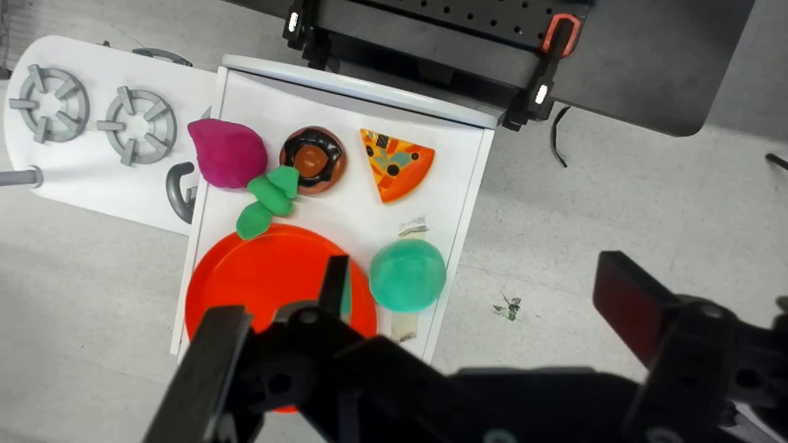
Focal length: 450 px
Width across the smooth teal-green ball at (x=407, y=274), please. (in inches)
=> About 2.6 inches.
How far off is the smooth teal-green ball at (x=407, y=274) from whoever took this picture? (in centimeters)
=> About 36.9 centimeters.
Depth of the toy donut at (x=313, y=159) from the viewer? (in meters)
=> About 0.394 meters.
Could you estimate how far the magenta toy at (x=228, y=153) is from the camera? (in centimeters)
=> About 38.1 centimeters.
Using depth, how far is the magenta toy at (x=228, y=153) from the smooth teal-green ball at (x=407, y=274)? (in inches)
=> About 7.2 inches.
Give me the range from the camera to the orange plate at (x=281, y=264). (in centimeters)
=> About 43.4 centimeters.
